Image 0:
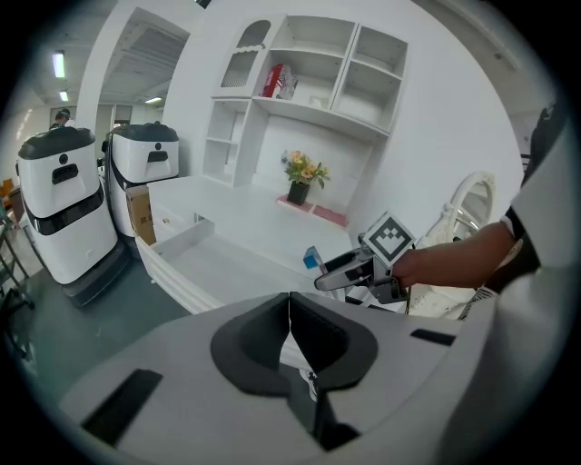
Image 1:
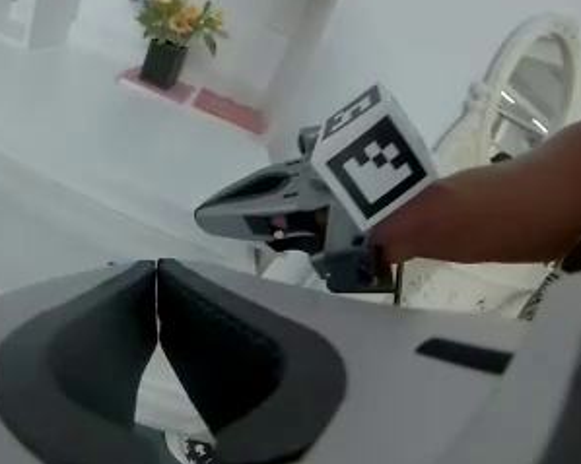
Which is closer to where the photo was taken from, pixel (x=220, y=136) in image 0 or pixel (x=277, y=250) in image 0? pixel (x=277, y=250) in image 0
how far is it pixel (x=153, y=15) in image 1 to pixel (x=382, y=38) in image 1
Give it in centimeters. 72.0
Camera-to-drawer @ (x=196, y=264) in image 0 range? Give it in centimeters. 40.2
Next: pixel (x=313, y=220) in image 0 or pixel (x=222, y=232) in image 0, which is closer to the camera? pixel (x=222, y=232) in image 0
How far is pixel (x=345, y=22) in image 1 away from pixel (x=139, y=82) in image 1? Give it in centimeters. 65.6
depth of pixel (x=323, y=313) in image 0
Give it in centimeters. 7.1
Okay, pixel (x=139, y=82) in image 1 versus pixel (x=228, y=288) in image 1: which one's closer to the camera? pixel (x=228, y=288) in image 1
